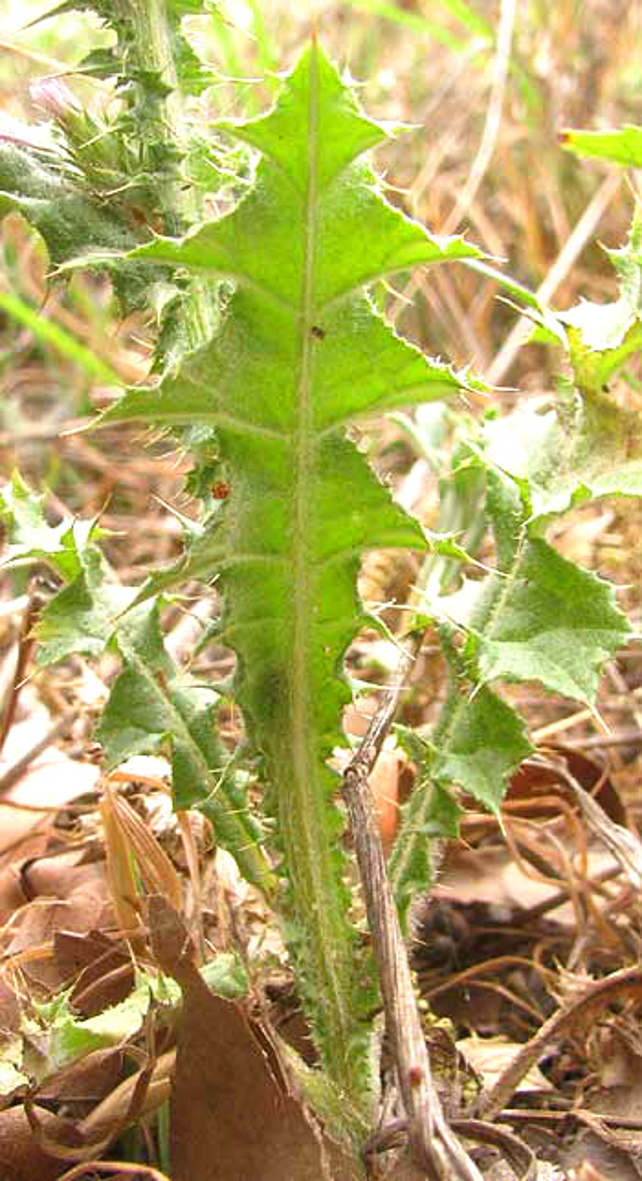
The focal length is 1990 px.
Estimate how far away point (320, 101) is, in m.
0.271
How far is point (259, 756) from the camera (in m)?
0.324
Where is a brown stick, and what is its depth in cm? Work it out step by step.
Location: (395, 965)
Endpoints: (402, 661), (435, 1178)
Apparent size = sqrt((435 - 402)^2 + (1178 - 661)^2) = 518 px
Physical size: about 7.5 cm
Distance = focal length * physical size / apparent size = 1990 * 7.5 / 518 = 28.8 cm
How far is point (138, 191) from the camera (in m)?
0.307
